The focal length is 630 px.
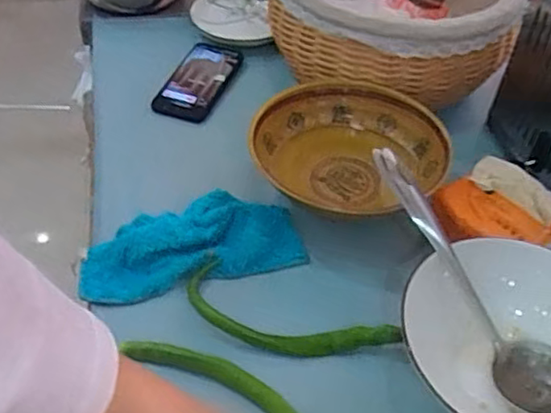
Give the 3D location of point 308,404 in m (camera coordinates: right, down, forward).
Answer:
(0.030, 0.176, 0.561)

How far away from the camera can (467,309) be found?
583 mm

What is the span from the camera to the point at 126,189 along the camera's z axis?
94.2cm

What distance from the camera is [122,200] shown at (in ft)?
3.105

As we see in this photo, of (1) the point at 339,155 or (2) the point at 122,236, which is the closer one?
(2) the point at 122,236

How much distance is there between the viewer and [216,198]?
0.681 meters

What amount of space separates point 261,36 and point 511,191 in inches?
17.86

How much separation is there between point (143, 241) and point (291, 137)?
219 mm

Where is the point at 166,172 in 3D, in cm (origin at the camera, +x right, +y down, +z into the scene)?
(-16.0, -4.9, 91.8)

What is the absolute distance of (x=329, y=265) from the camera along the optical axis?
2.146ft

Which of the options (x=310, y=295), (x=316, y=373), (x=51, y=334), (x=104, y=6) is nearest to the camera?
(x=51, y=334)

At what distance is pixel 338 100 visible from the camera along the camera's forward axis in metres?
0.749

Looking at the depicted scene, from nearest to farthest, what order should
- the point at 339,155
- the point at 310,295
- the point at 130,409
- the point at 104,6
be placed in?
the point at 130,409, the point at 310,295, the point at 339,155, the point at 104,6

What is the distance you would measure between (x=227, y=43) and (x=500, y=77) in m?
0.380

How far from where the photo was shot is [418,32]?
2.316ft

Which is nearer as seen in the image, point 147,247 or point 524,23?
point 147,247

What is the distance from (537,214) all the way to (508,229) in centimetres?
3.3

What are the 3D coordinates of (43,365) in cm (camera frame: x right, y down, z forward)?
(-9.7, 6.6, 26.1)

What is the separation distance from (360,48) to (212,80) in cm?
22.0

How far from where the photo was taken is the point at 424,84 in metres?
0.754

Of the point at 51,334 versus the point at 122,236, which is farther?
the point at 122,236

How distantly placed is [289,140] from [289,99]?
0.047 metres

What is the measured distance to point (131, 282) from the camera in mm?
620
